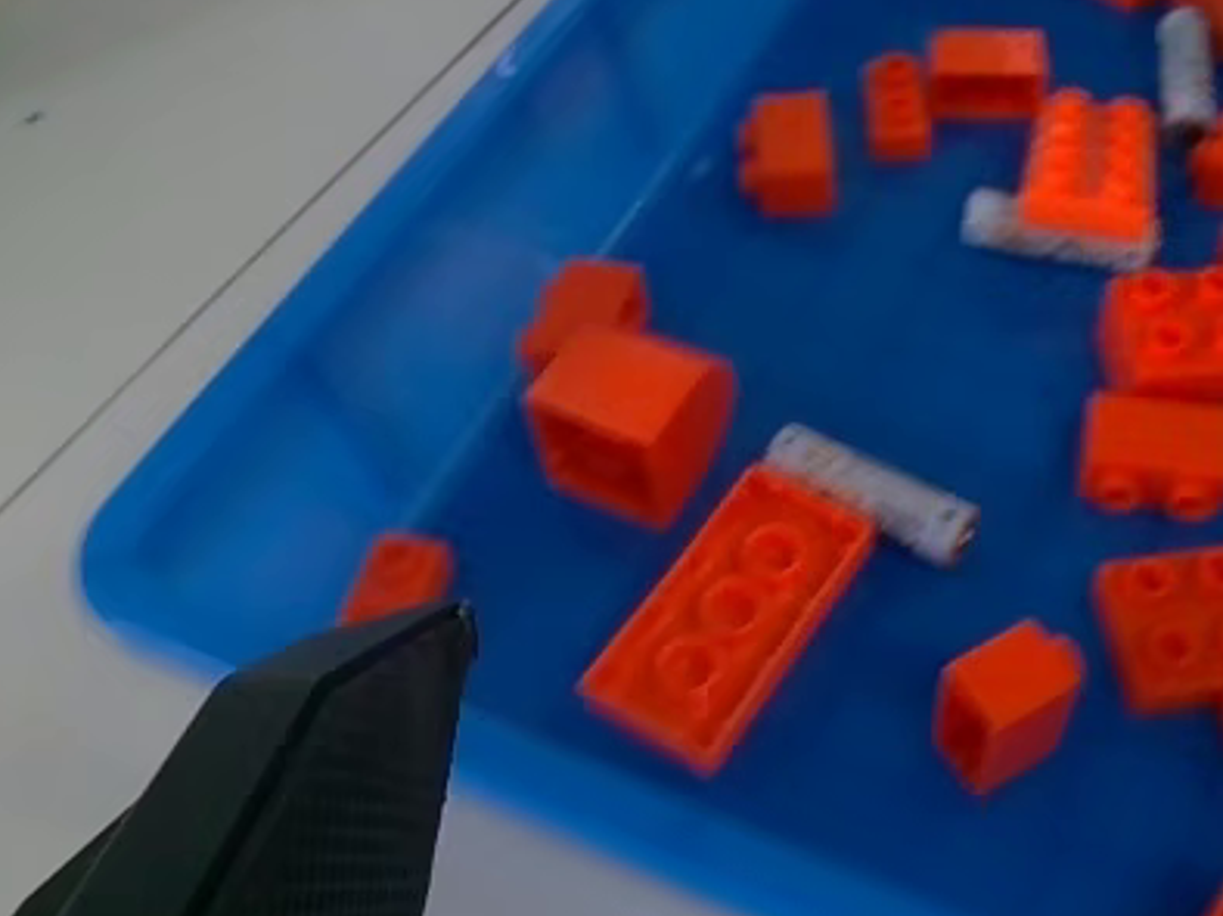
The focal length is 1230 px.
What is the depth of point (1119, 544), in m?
0.259
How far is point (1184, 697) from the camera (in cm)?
23.2
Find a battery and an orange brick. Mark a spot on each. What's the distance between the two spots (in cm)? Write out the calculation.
Battery: at (923, 516), depth ≈ 25.2 cm
Orange brick: at (724, 625), depth ≈ 23.8 cm
Difference across the image ≈ 4.6 cm
Depth difference = 25.2 − 23.8 = 1.4 cm
Straight-line distance = √(difference across the image² + depth difference²) = √(4.6² + 1.4²) = 4.8 cm
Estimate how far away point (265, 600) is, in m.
0.237
